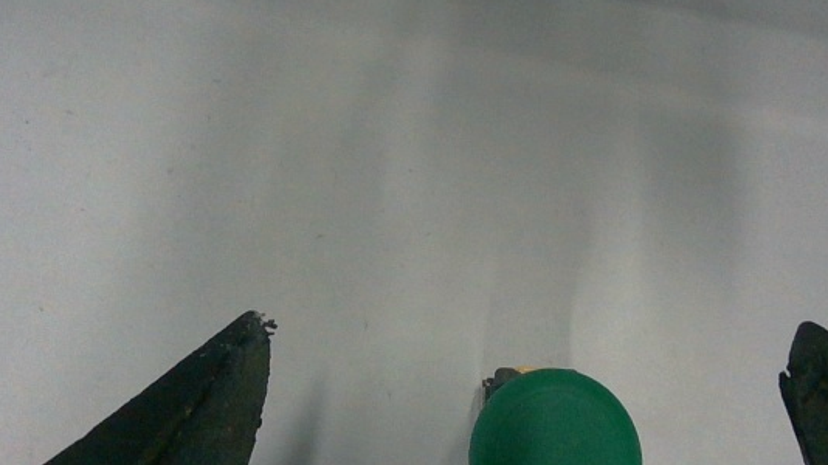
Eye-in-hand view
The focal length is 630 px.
1. Forward distance along the tool axis, fingertips to the green button at (555, 459)?
1.2 cm
2. To aim at the green button at (555, 459), where should the TCP go, across and up or down?
[A] 0.9 cm to the right; 4.5 cm up
[B] 0.9 cm to the right; 4.5 cm down
B
